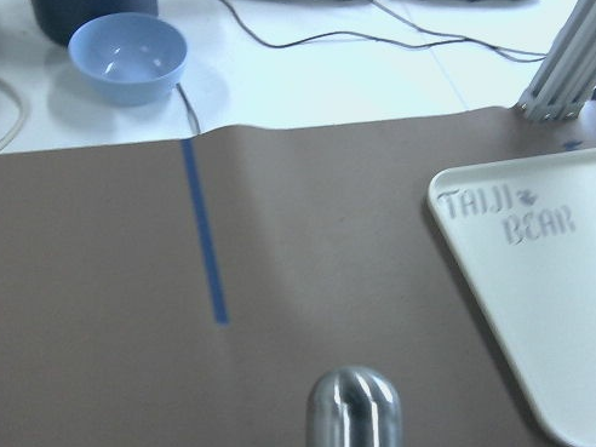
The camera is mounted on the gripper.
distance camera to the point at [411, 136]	57.8 cm
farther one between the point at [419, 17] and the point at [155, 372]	the point at [419, 17]
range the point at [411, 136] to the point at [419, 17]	42.8 cm
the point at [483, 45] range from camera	89.8 cm
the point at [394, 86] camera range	80.4 cm
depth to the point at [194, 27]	81.8 cm
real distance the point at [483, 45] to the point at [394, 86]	20.5 cm
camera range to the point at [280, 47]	81.8 cm
